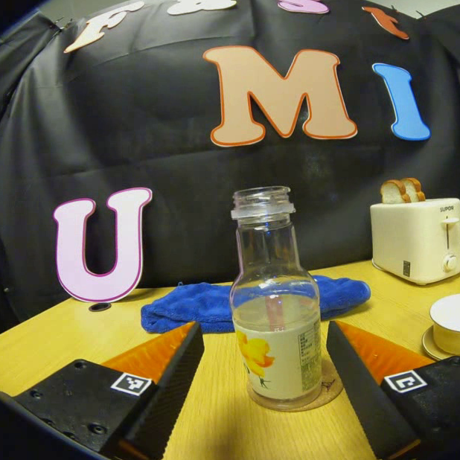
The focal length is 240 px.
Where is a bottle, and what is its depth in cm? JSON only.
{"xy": [273, 294], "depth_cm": 13.6}
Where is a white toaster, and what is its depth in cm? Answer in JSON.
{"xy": [415, 227], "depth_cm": 38.5}
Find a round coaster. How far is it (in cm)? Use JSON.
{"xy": [333, 387], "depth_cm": 16.0}
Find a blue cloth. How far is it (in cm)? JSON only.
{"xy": [196, 301], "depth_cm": 35.3}
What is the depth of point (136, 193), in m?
0.565
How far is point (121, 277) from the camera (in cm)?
48.7
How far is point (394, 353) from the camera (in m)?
0.091
